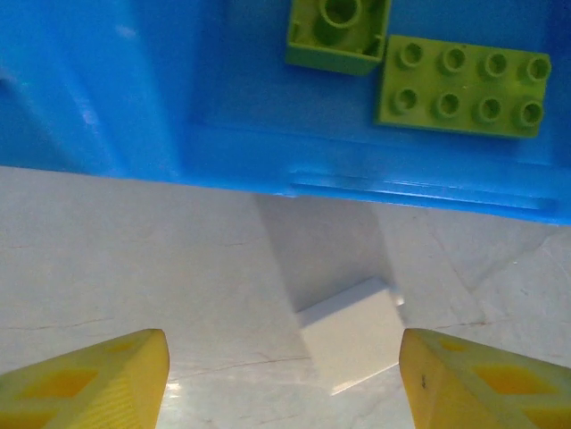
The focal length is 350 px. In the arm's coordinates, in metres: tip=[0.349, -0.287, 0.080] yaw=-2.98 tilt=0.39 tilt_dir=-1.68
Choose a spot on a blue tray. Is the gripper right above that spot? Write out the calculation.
Blue tray: pixel (147, 89)
Going straight down, the gripper lands at: (267, 289)
Gap right in the picture ≈ -0.027 m
Gap up in the picture ≈ 0.060 m
Picture right, in the arm's axes = (cos(yaw), sin(yaw)) = (cos(-2.98), sin(-2.98)) = (-0.987, -0.161)
Picture up, in the arm's axes = (-sin(yaw), cos(yaw)) = (0.161, -0.987)
Move = gap right · picture right + gap up · picture up = -0.027 · (-0.987, -0.161) + 0.060 · (0.161, -0.987) = (0.036, -0.055) m
New position = tip + move = (0.349, -0.287) + (0.036, -0.055) = (0.385, -0.342) m
Distance to move = √(0.036² + (-0.055)²) = 0.066 m
Lined up (within 0.02 m)? 0.066 ≥ 0.02, so no
